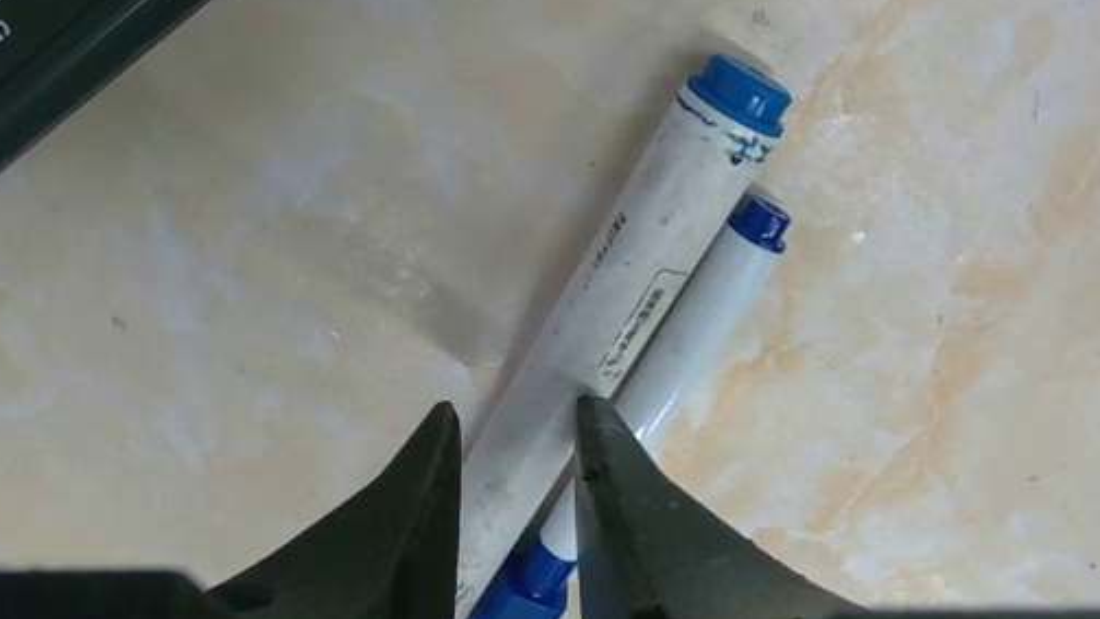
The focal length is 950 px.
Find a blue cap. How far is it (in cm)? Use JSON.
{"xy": [735, 86], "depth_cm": 12.8}
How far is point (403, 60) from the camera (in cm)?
14.1
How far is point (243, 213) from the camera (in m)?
0.15
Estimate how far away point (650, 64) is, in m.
0.14
